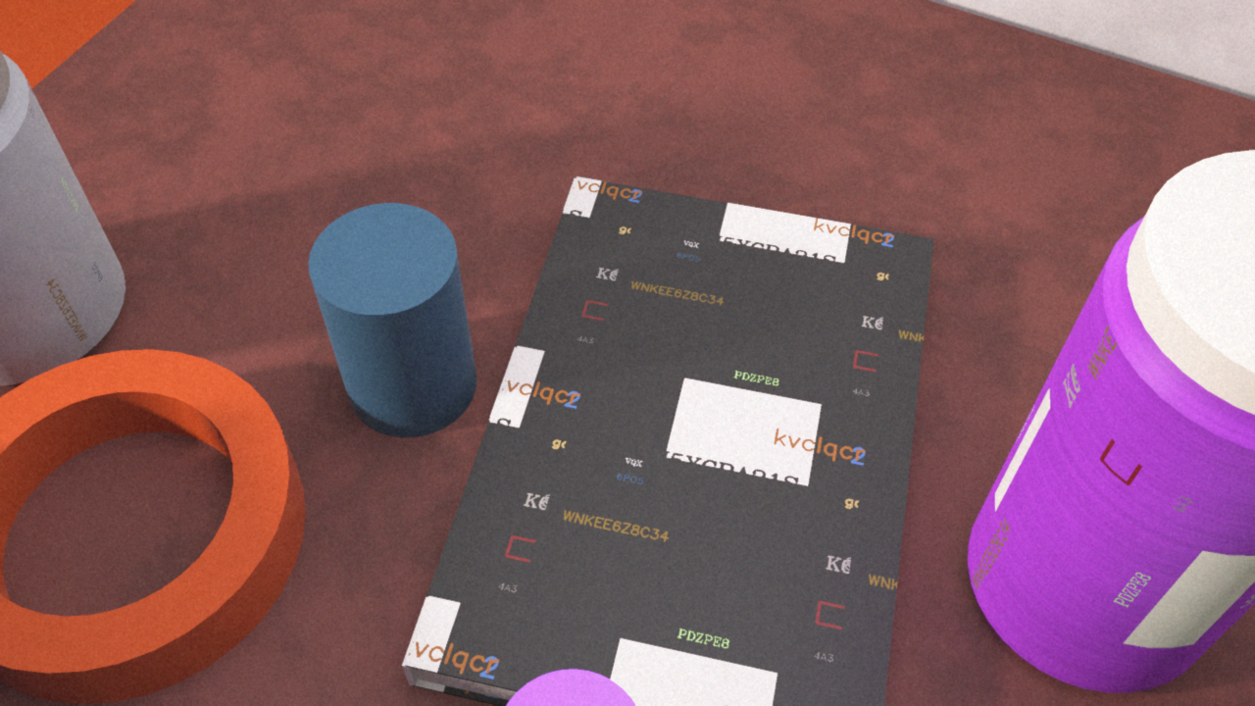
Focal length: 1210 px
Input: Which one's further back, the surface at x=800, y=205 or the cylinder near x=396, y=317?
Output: The surface at x=800, y=205.
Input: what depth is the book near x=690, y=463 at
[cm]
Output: 37.9 centimeters.
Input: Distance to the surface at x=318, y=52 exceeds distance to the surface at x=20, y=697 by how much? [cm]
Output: 16.6 centimeters.
